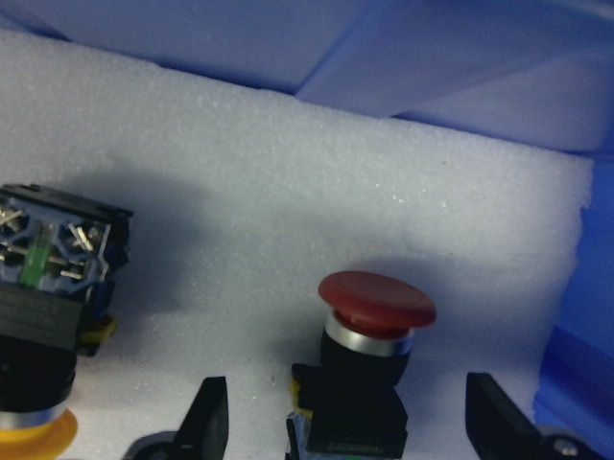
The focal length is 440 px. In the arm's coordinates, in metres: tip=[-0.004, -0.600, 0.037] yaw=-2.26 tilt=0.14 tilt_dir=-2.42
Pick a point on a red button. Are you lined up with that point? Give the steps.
Red button: at (378, 306)
Going straight down, the gripper lands at: (344, 391)
Error right in the image ≈ 0.008 m
Error up in the image ≈ 0.036 m
Image right, in the arm's axes = (cos(yaw), sin(yaw)) = (cos(-2.26), sin(-2.26)) = (-0.636, -0.772)
Image up, in the arm's axes = (-sin(yaw), cos(yaw)) = (0.772, -0.636)
Move = error right × image right + error up × image up = 0.008 × (-0.636, -0.772) + 0.036 × (0.772, -0.636) = (0.023, -0.029) m
Target = tip + move = (-0.004, -0.600) + (0.023, -0.029) = (0.019, -0.629) m
Length of the move = √(0.023² + (-0.029)²) = 0.037 m
Lined up (within 0.02 m)? 0.037 ≥ 0.02, so no
